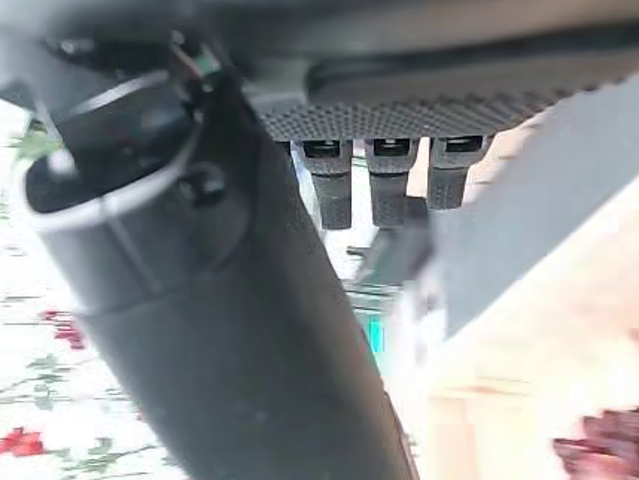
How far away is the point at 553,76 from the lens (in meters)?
0.06

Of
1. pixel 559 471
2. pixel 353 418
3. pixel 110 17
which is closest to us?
pixel 110 17

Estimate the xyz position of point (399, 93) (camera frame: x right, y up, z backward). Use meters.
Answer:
(0.011, 0.021, -0.066)

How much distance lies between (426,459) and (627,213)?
1.135 feet

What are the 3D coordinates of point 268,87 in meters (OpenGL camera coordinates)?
(-0.007, 0.021, -0.063)

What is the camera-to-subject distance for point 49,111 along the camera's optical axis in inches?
2.16

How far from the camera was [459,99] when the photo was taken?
0.07m

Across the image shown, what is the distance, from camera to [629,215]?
240 millimetres

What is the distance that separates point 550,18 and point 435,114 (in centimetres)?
2.7

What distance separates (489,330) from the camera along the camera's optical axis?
0.36 m

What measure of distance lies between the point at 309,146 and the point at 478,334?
0.989 feet

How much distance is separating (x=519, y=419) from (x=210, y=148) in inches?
21.25

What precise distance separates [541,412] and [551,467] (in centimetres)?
5.4

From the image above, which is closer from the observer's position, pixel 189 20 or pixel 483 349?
pixel 189 20

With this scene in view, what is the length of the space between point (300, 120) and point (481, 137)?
53mm

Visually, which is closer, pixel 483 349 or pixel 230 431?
pixel 230 431

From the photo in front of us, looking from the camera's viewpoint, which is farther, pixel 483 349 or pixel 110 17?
pixel 483 349

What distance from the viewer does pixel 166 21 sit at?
0.170ft

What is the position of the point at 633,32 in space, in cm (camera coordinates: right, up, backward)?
(3.7, 2.4, -5.3)

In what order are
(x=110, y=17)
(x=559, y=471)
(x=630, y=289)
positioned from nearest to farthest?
(x=110, y=17)
(x=630, y=289)
(x=559, y=471)

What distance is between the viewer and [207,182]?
0.06 meters

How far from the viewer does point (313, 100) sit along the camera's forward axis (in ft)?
0.22

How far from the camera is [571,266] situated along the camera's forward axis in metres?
0.28
